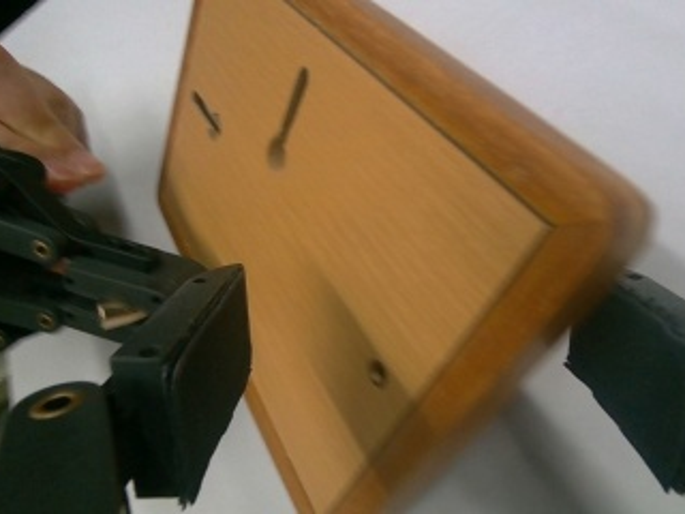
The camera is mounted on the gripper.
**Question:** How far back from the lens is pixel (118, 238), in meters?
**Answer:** 0.151

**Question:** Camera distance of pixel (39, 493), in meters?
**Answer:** 0.050

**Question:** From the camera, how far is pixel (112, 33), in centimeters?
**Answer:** 33.3

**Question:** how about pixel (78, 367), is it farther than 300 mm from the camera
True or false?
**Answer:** False

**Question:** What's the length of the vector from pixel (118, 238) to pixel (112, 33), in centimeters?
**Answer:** 25.3

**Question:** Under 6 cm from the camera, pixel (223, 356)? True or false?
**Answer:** False

